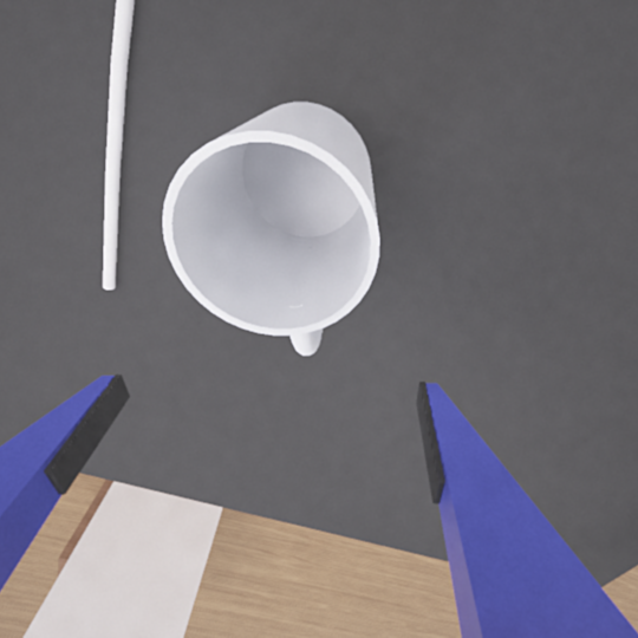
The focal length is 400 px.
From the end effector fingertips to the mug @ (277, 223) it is 16.6 cm.
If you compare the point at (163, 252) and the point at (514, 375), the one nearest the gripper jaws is the point at (163, 252).
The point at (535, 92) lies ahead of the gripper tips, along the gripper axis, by 16.8 cm.
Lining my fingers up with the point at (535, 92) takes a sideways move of 11.6 cm to the right.
